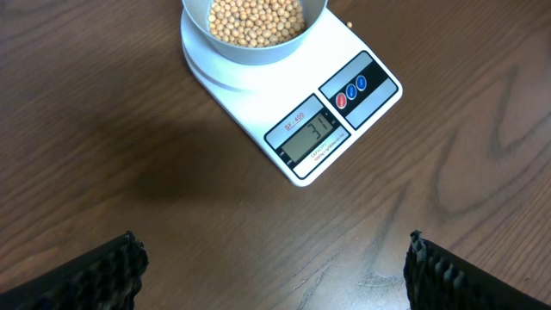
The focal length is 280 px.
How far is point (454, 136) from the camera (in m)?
0.292
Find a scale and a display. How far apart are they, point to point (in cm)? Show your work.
Scale: pixel (305, 102), depth: about 27.1 cm
Display: pixel (318, 127), depth: about 26.9 cm
Difference in the image plane: about 2.8 cm
Depth difference = 27.1 - 26.9 = 0.2 cm
Total distance = sqrt(difference in the image plane^2 + depth difference^2) = sqrt(2.8^2 + 0.2^2) = 2.8 cm
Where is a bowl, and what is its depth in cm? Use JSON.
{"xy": [253, 56], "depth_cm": 23.1}
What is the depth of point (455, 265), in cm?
7.5
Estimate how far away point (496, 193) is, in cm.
28.0
